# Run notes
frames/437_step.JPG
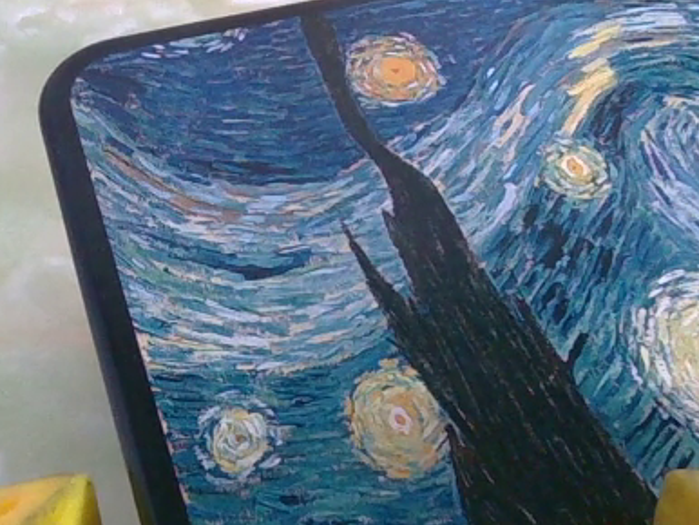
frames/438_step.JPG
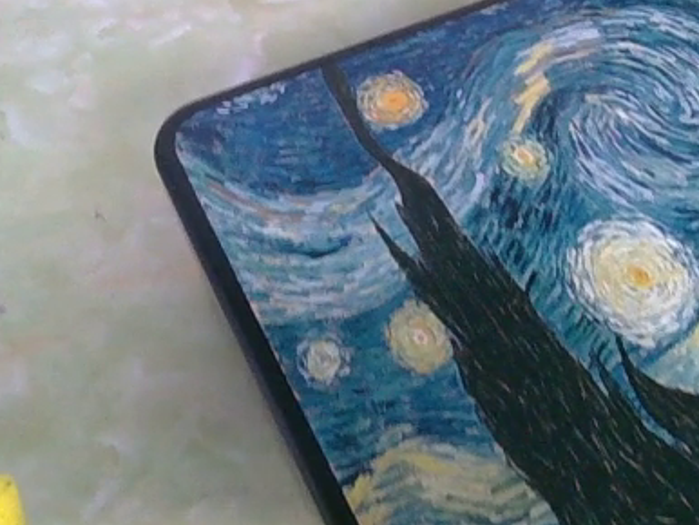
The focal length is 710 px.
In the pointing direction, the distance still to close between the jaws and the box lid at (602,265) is 7.5 centimetres.
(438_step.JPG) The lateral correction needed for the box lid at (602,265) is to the right.
